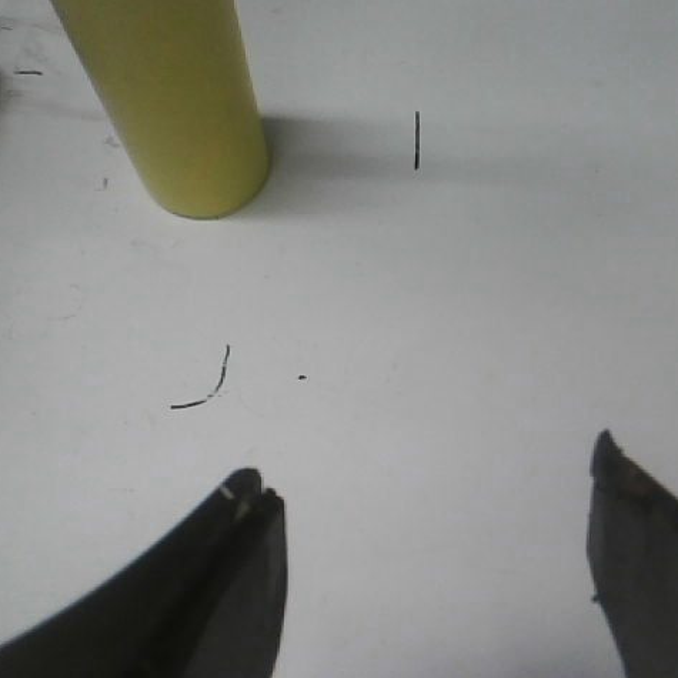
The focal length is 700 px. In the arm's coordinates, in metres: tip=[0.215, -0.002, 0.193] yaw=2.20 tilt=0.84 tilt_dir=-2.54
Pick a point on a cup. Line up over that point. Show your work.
Cup: pixel (162, 57)
Going straight down, the gripper lands at: (422, 617)
Gap right in the image ≈ -0.092 m
Gap up in the image ≈ 0.176 m
Image right, in the arm's axes = (cos(yaw), sin(yaw)) = (cos(2.20), sin(2.20)) = (-0.589, 0.808)
Image up, in the arm's axes = (-sin(yaw), cos(yaw)) = (-0.808, -0.589)
Move = gap right × image right + gap up × image up = -0.092 × (-0.589, 0.808) + 0.176 × (-0.808, -0.589) = (-0.088, -0.178) m
Target = tip + move = (0.215, -0.002) + (-0.088, -0.178) = (0.127, -0.180) m
Length of the move = √((-0.088)² + (-0.178)²) = 0.199 m
Already lined up (within 0.02 m)? 0.199 ≥ 0.02, so no
